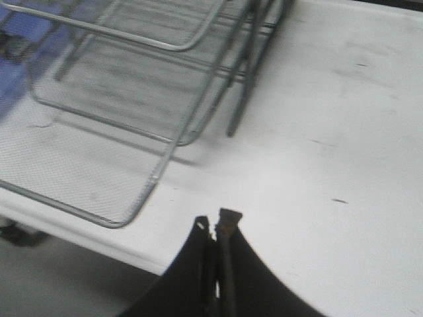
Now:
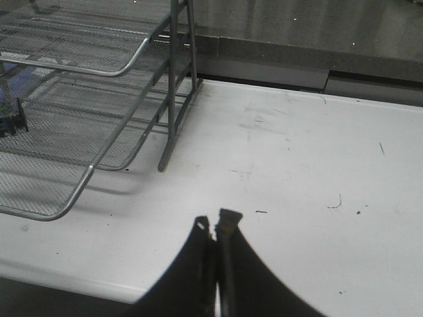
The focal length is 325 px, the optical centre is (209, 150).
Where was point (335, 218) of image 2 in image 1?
out of view
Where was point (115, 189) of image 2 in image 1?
[180, 156]
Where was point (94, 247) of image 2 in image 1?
[159, 224]
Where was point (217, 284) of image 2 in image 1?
on the gripper
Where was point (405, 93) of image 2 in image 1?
out of view
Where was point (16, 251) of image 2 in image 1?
[90, 220]
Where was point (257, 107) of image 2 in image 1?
[362, 41]
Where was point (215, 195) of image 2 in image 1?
[289, 174]
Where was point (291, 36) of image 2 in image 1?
out of view
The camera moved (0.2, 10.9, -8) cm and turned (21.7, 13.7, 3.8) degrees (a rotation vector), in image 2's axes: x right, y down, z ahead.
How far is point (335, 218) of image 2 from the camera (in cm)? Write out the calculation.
In image 1: out of view, so can't triangulate
Depth: about 42.2 cm
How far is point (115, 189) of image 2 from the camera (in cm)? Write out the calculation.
In image 1: (180, 156)
Lens distortion: small
With the camera's turn undone = (180, 156) rotated by (-21.7, -13.7, -3.8) degrees = (96, 296)
Parallax in y = 296 - 189 = 107 px
Pixels from centre = 296 - 150 = 146 px
Depth = (focal length * move down - pixels from centre * move ahead) / parallax = (325 * 10.9 - 146 * (-8)) / 107 = (3542.5 - (-1168)) / 107 = 4710.5 / 107 = 44.0 cm
